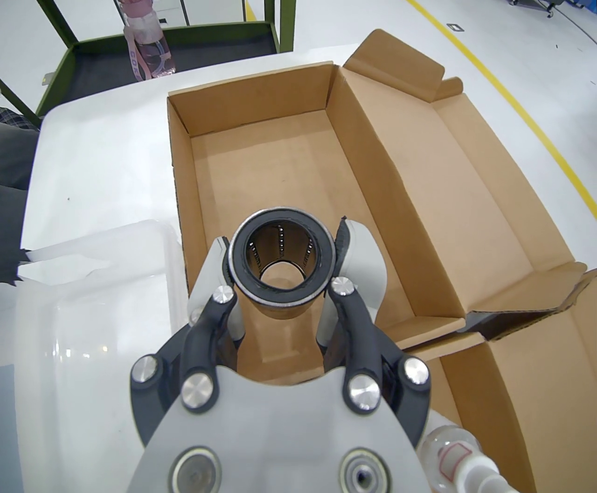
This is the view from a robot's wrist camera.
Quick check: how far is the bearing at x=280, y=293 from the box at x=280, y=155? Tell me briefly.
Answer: Roughly 0.242 metres in a straight line.
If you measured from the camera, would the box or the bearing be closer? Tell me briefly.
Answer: The bearing, it seems.
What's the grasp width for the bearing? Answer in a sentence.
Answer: It's about 0.052 metres across.
